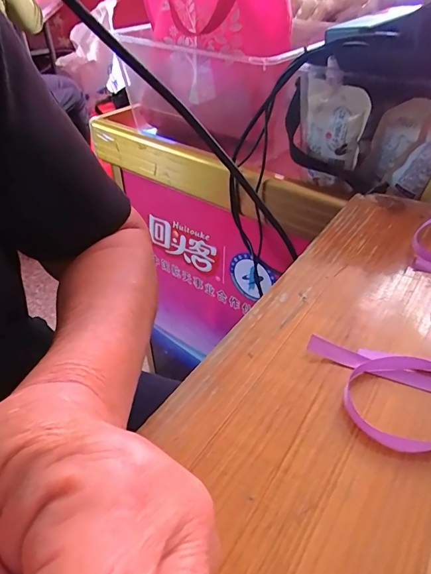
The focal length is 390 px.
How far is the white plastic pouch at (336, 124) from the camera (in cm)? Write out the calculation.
Edge pixels: (325, 67), (326, 162)
Real size ~ 11.3 cm
Size in pixels = sqrt((326 - 325)**2 + (162 - 67)**2) = 95 px
Distance = focal length * real size / size in pixels = 390 * 11.3 / 95 = 46.4 cm
